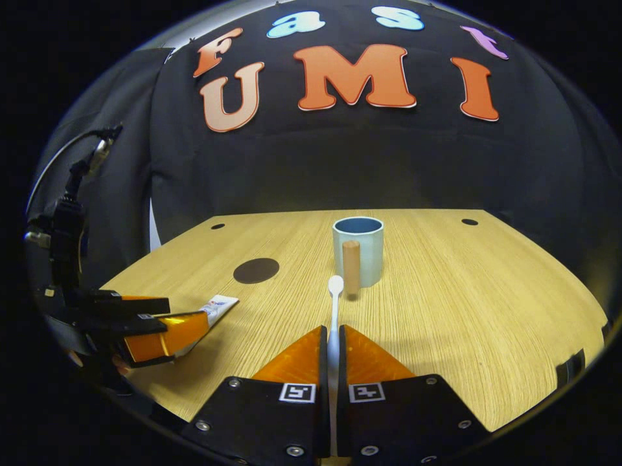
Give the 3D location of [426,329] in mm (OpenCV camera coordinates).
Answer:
(135, 130, 193)

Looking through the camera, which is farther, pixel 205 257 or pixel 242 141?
pixel 242 141

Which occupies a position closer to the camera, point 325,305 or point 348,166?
point 325,305

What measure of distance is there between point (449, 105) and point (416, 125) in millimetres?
151

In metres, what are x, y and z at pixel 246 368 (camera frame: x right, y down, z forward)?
(-0.075, 0.165, 0.171)

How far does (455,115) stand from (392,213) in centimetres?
43.8

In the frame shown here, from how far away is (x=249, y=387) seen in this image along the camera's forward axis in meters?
0.062

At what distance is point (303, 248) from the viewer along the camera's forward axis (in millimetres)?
449

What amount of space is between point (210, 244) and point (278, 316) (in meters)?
0.376

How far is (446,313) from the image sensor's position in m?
0.207

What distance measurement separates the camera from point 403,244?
16.33 inches

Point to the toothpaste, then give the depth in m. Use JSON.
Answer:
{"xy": [217, 305], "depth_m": 0.259}

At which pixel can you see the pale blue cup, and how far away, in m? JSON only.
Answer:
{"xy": [357, 250], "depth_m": 0.236}

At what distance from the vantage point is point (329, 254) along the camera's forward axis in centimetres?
40.8

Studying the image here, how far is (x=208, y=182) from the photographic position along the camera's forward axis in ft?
2.446

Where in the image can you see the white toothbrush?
[334, 304]

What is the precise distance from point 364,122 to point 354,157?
0.438ft

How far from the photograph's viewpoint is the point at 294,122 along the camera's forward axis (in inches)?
22.47

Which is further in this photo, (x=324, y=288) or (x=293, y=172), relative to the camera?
(x=293, y=172)

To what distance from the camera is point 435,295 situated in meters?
0.246
